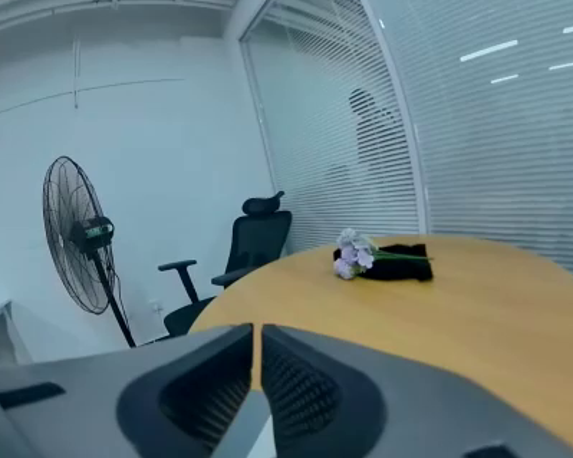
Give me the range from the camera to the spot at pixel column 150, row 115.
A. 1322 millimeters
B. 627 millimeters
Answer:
A
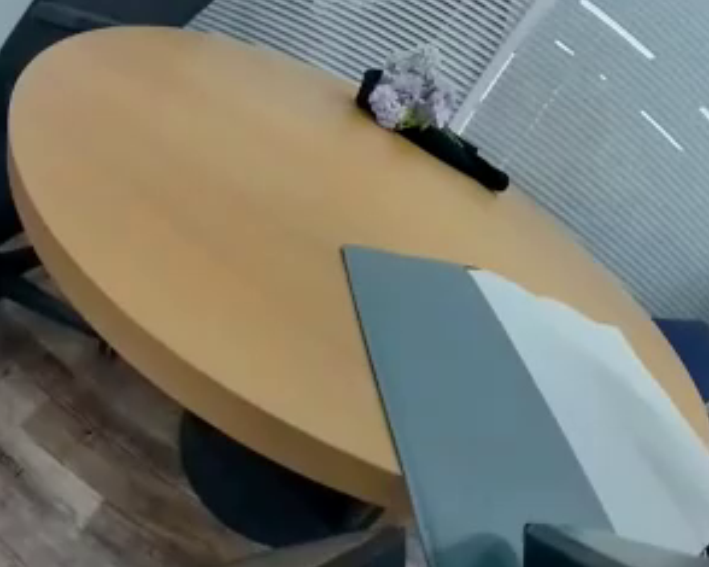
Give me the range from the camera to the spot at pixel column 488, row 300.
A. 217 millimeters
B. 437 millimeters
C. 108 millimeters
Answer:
A
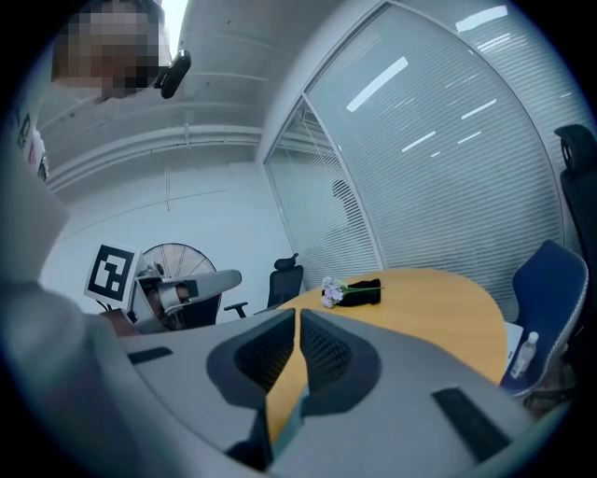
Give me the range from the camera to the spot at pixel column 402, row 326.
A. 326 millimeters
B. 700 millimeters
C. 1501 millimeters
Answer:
A
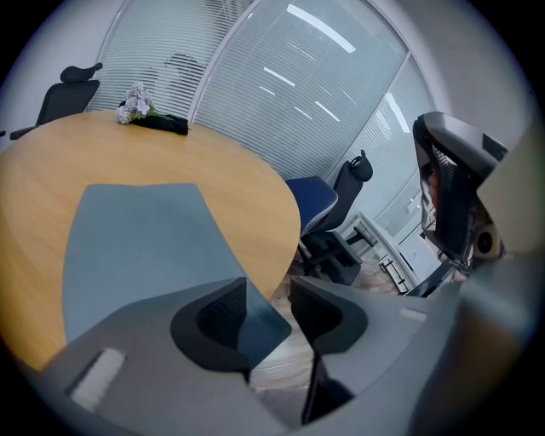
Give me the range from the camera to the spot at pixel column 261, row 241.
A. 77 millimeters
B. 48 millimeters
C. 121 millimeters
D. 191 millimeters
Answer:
D
